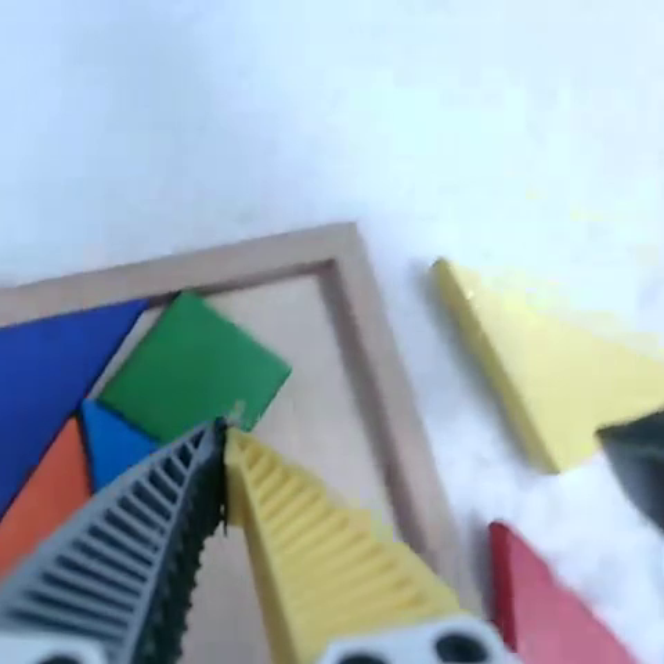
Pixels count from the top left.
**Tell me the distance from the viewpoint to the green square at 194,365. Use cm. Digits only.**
15.9

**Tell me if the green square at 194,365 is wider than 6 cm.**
no

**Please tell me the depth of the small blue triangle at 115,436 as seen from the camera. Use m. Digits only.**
0.151

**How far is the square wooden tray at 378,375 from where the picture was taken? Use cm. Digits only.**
17.0

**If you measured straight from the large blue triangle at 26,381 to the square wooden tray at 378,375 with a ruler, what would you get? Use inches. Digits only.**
3.6

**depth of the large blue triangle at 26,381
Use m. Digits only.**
0.150

